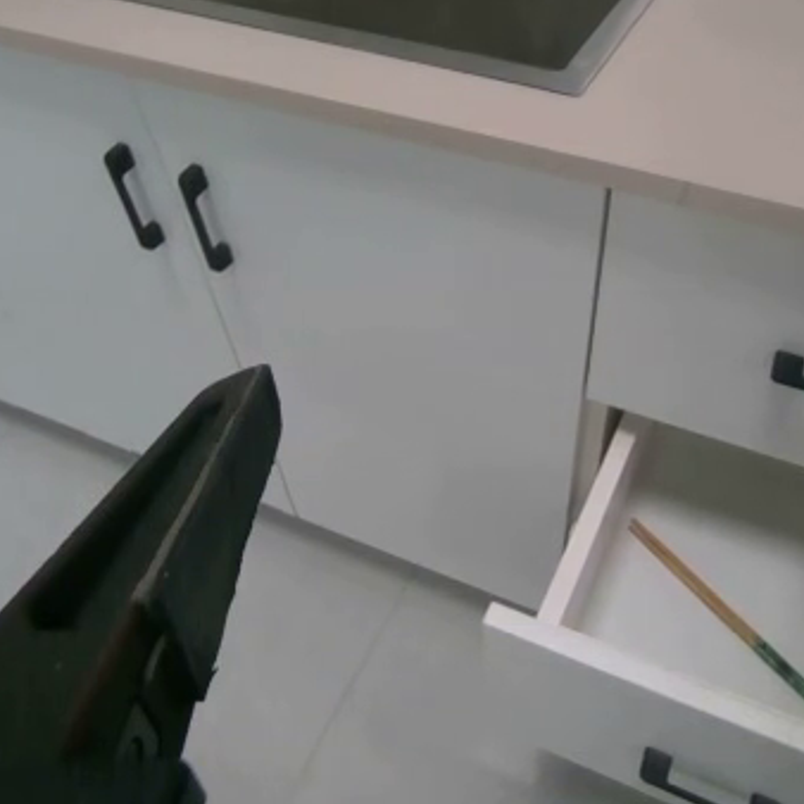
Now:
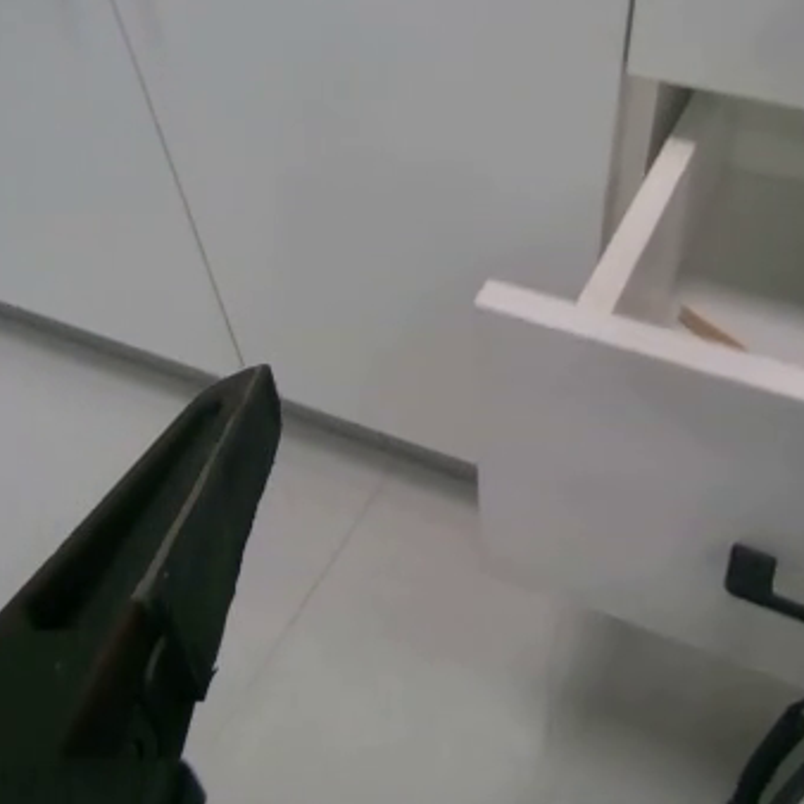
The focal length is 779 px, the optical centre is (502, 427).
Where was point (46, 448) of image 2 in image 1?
hidden
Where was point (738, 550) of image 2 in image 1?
[649, 751]
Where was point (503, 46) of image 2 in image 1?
[505, 377]
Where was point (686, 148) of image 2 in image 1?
[629, 439]
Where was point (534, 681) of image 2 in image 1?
[522, 760]
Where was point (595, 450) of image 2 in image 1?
[562, 694]
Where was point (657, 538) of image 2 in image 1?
[601, 736]
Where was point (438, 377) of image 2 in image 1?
[451, 534]
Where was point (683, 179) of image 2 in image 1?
[628, 466]
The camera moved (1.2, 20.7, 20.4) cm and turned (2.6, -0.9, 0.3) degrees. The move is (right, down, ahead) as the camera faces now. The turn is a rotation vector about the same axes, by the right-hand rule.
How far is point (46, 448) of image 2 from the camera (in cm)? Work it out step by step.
Same point in image 1: hidden, so can't triangulate
Depth ≈ 84.9 cm
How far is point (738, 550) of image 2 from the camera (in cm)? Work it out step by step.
Same point in image 1: (649, 751)
Lens distortion: small
Corrected for the turn = (649, 751) rotated by (-2.6, 0.9, -0.3) degrees = (667, 794)
Parallax in y = 794 − 550 = 244 px
Pixels from centre = 794 − 427 = 367 px
Depth = (focal length × move down − pixels from centre × move ahead) ÷ parallax = (779 × 20.7 − 367 × 20.4) ÷ 244 = (16125.3 − 7486.8) ÷ 244 = 8638.5 ÷ 244 = 35.4 cm
